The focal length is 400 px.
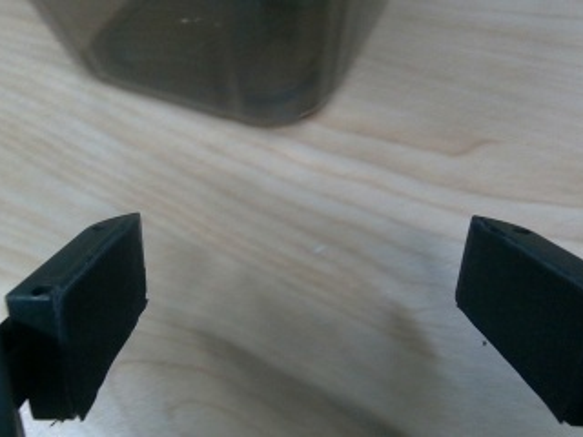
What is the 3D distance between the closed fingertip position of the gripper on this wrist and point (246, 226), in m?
0.03

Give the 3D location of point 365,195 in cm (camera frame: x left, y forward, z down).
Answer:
(-2.5, 13.9, -0.8)

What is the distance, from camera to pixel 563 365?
0.07 meters

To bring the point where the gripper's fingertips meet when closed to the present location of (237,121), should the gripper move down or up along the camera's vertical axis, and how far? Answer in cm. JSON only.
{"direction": "up", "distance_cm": 4.5}

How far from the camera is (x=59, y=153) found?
0.15 metres

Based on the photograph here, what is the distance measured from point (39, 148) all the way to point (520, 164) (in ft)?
0.60

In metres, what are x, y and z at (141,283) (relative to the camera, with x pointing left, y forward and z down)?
(0.033, 0.086, 0.014)

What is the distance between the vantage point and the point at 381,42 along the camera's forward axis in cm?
17.9

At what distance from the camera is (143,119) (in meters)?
0.16

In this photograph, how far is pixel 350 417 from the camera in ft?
0.34

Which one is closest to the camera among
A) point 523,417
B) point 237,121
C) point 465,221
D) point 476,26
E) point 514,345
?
point 514,345

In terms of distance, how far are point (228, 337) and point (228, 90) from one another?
9.3 centimetres

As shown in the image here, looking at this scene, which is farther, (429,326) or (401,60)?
(401,60)

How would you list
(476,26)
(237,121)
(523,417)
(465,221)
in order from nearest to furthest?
(523,417) < (465,221) < (237,121) < (476,26)

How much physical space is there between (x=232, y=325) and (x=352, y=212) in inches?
2.13

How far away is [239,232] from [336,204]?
34mm

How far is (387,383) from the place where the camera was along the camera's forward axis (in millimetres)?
109

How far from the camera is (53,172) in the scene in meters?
0.15

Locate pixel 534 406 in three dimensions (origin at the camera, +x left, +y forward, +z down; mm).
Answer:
(-62, 106, 48)

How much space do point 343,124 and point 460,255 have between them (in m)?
0.06

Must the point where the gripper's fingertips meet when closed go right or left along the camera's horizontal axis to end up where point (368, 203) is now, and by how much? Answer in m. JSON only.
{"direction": "right", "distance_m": 0.026}

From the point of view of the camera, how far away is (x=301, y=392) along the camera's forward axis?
0.11 metres

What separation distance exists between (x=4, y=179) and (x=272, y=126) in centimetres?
10.7

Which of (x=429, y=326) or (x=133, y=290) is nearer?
(x=133, y=290)

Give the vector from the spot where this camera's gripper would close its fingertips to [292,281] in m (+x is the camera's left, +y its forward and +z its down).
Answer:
(0.000, 0.011, 0.013)

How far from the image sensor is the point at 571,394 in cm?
6.5

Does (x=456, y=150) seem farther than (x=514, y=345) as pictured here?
Yes
